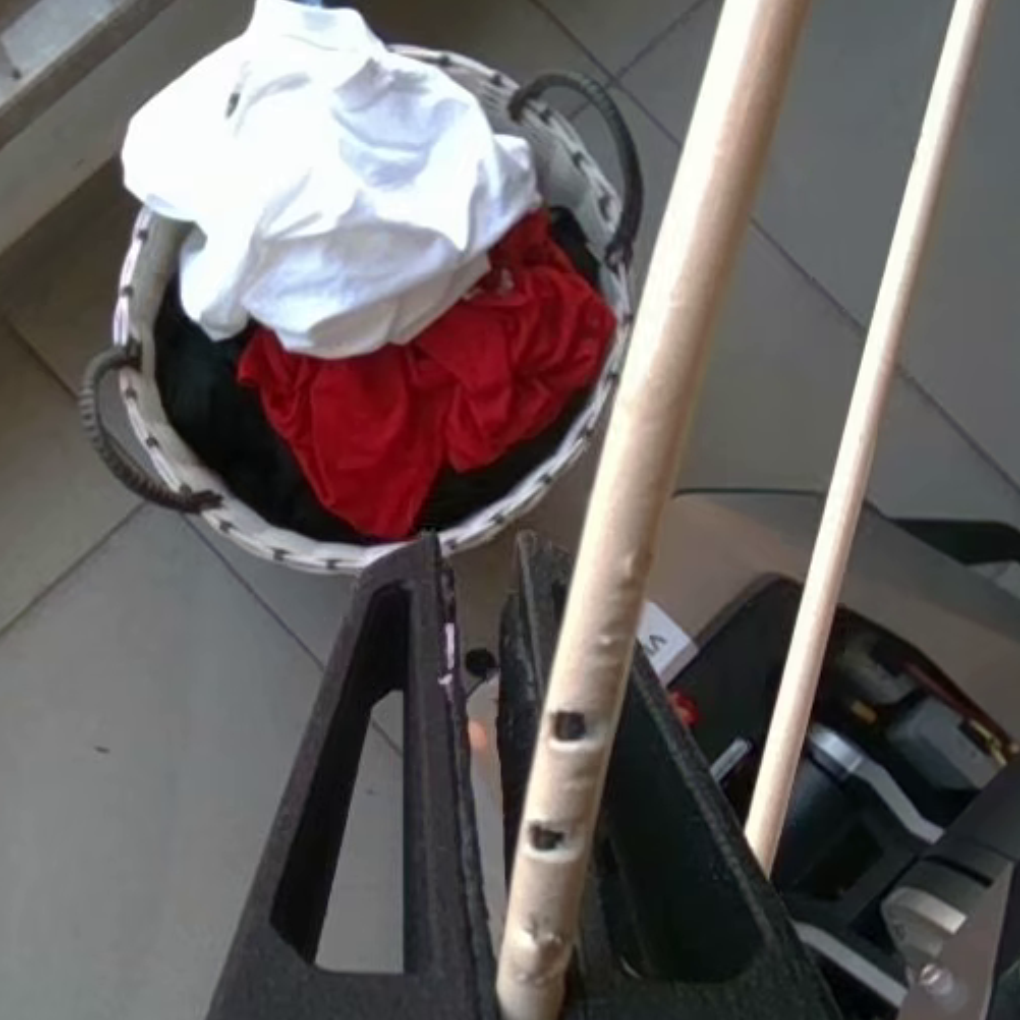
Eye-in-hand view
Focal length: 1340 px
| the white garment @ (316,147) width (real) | 9.4 inches |
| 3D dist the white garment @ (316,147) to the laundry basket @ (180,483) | 9.5 inches |
